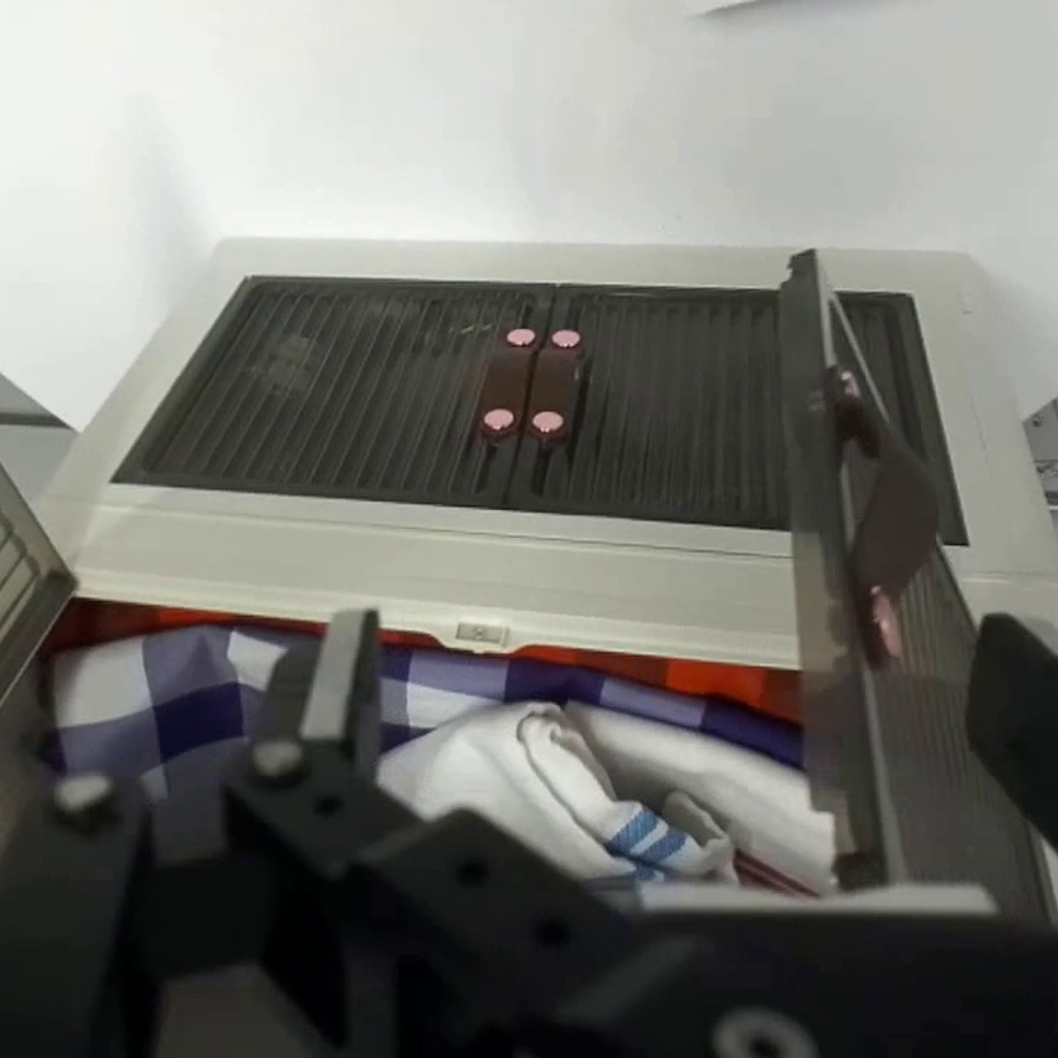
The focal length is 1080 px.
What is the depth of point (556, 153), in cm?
62.1
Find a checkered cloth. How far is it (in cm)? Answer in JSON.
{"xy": [155, 692], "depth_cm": 50.4}
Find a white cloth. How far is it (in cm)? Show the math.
Position in the image: (507, 766)
Edge pixels: (425, 735), (731, 855)
Size in pixels = sqrt((731 - 425)^2 + (855 - 735)^2) = 329 px
Actual size ≈ 13.8 cm
Distance = focal length * actual size / size in pixels = 1080 * 13.8 / 329 = 45.3 cm
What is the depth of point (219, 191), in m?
0.683
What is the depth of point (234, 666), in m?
0.509
